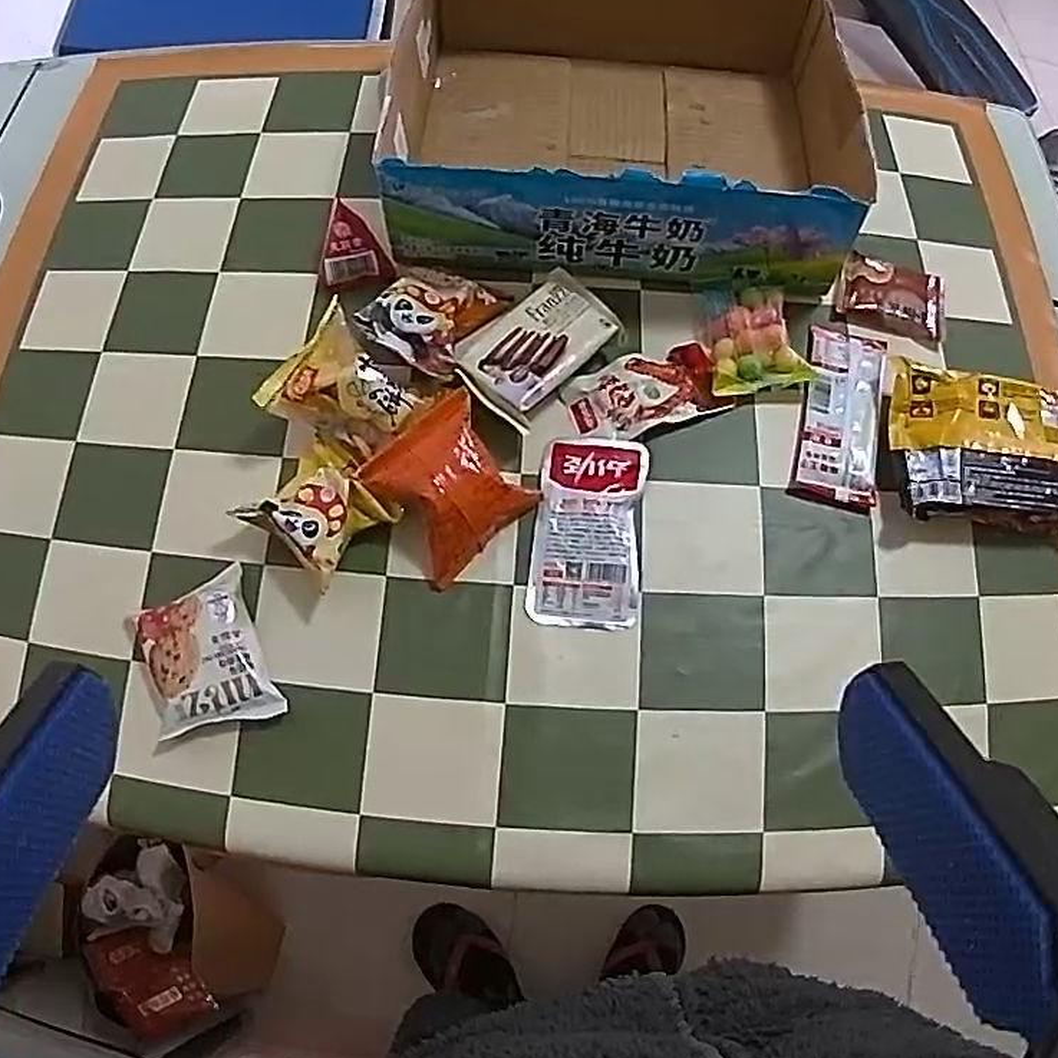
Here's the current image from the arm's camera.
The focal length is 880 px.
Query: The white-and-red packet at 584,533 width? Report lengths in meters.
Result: Best guess: 0.066 meters.
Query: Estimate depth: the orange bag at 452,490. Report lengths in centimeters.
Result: Roughly 51.0 centimeters.
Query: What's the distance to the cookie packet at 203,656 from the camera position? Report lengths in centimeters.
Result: Roughly 49.2 centimeters.
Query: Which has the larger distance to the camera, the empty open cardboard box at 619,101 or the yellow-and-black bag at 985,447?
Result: The empty open cardboard box is deeper.
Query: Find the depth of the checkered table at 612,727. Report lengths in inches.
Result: The checkered table at 612,727 sits about 19.2 inches away.
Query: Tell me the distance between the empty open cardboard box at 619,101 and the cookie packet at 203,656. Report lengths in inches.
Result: Approximately 21.3 inches.
